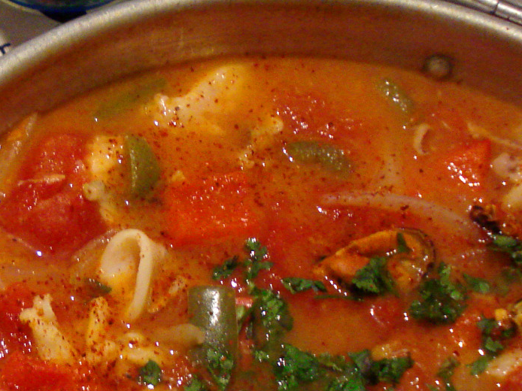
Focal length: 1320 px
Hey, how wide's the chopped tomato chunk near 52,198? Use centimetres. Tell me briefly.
About 3.7 cm.
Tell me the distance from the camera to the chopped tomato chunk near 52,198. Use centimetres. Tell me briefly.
Maybe 40.9 cm.
